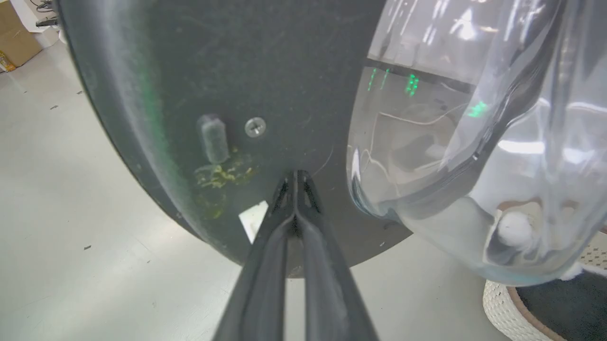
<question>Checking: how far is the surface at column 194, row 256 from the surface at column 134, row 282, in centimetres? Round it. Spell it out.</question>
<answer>Fifteen centimetres.</answer>
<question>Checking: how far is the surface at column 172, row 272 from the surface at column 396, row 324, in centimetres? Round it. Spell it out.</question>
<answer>Fifty-five centimetres.</answer>
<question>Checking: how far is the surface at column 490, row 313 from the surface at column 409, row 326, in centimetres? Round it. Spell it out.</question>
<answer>Fifteen centimetres.</answer>
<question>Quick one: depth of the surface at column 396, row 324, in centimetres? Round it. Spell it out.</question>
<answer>Forty-six centimetres.</answer>
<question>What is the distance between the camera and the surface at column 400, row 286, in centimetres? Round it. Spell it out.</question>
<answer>Fifty-one centimetres.</answer>
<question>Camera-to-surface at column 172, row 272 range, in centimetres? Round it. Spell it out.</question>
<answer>Sixty centimetres.</answer>
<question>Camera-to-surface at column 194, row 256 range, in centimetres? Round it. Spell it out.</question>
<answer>Sixty-three centimetres.</answer>
